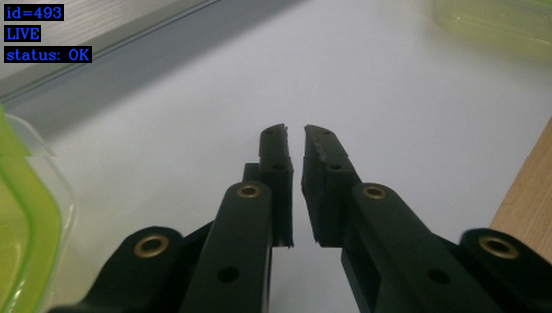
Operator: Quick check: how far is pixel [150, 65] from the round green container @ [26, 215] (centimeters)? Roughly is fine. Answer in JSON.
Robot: {"value_cm": 11}
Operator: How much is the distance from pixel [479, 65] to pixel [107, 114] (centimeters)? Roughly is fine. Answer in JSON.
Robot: {"value_cm": 28}
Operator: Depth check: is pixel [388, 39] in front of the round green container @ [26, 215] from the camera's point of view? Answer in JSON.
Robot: {"value": false}
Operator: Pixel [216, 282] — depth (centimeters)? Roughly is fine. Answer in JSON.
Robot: {"value_cm": 5}
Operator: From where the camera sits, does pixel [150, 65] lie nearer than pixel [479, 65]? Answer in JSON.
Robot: {"value": true}
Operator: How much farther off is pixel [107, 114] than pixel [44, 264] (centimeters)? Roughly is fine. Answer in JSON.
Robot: {"value_cm": 4}
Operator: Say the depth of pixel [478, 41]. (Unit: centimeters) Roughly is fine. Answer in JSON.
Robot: {"value_cm": 25}
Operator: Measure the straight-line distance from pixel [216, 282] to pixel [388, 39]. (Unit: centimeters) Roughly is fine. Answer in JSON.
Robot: {"value_cm": 24}
